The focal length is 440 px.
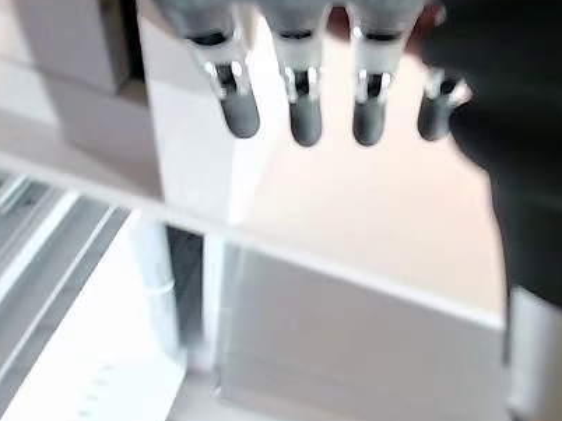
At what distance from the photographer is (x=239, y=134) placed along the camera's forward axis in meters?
0.178

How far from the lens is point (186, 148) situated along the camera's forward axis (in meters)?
0.250

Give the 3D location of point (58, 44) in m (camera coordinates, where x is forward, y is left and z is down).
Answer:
(0.265, 0.113, -0.085)

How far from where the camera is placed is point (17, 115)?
319mm

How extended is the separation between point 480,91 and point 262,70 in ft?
0.602

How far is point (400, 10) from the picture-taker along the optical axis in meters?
0.111

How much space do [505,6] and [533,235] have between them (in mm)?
33

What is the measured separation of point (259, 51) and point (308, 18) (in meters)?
0.094

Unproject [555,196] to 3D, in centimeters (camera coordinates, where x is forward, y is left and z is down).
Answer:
(5.7, -3.8, -0.2)

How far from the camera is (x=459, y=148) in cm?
6.9

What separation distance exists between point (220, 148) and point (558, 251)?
7.76 inches

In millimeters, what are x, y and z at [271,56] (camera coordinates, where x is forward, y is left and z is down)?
(236, 3, -76)

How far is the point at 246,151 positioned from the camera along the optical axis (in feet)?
0.849

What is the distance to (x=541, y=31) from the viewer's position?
0.049 meters

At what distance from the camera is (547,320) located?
2.72 inches

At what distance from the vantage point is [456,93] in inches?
5.88
